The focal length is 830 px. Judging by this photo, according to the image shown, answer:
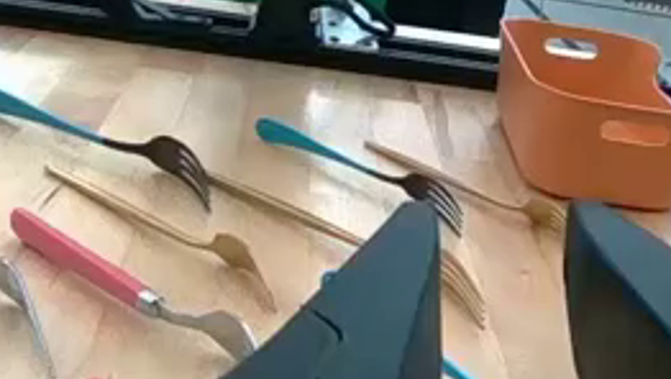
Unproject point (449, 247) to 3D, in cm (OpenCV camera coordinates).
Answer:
(6.8, 3.3, 49.3)

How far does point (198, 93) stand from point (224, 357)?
321mm

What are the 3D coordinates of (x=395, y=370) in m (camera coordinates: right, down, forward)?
(0.005, 0.014, 0.066)

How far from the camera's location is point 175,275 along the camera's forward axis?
42.9 centimetres

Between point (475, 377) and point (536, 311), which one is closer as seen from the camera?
point (475, 377)

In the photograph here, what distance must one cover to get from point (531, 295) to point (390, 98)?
0.958 ft

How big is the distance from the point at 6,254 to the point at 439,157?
0.996ft

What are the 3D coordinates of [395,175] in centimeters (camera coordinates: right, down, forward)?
(4.2, -1.0, 57.1)

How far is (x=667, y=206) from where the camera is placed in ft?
1.873

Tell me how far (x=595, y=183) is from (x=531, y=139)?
5.3cm

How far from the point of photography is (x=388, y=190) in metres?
0.550

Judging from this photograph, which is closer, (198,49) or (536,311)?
(536,311)

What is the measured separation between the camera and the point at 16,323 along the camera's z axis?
380 millimetres

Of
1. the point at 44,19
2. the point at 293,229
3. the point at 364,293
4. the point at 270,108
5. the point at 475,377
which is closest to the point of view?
the point at 364,293

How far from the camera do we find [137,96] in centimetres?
63.3

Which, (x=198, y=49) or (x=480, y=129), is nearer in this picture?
(x=480, y=129)

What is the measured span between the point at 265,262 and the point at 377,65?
34.7 centimetres

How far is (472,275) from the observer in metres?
0.466

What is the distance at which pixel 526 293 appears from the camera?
1.503 feet

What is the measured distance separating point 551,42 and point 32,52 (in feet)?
1.414

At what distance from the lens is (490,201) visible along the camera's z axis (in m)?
0.551

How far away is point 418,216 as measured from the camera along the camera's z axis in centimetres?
10.0

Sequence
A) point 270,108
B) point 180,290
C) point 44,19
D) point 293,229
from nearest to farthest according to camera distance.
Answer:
1. point 180,290
2. point 293,229
3. point 270,108
4. point 44,19
